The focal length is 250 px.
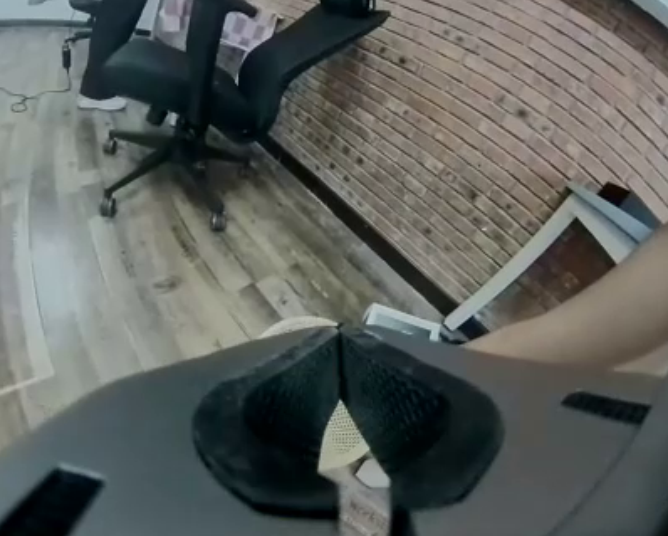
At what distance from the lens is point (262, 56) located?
0.722m

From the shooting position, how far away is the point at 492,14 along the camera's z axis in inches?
20.21

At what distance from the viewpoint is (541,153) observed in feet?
2.174

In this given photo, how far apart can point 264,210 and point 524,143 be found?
1.048 metres

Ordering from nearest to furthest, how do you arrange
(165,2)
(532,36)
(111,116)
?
1. (532,36)
2. (165,2)
3. (111,116)

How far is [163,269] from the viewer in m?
0.685

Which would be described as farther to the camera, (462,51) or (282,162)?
(282,162)

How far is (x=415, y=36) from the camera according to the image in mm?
696

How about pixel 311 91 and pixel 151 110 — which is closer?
pixel 151 110

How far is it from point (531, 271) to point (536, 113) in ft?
1.878

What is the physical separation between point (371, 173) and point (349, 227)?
0.299m

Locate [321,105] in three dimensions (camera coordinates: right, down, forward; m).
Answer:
(-0.063, -0.790, 1.066)

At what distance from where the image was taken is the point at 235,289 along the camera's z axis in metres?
0.772

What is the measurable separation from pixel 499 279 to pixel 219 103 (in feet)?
3.802

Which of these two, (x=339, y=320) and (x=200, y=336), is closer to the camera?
(x=200, y=336)

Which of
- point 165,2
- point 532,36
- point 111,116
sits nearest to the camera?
point 532,36

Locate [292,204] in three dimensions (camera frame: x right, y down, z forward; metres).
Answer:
(-0.198, -0.300, 1.174)

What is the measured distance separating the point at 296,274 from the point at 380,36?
41.24 inches

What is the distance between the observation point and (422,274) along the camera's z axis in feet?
3.678

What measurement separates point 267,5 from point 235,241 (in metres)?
1.438

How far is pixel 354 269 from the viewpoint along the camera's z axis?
1085 millimetres

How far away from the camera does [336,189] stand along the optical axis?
1211 mm

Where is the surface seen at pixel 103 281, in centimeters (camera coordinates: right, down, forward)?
(-62.3, 7.3, 56.5)
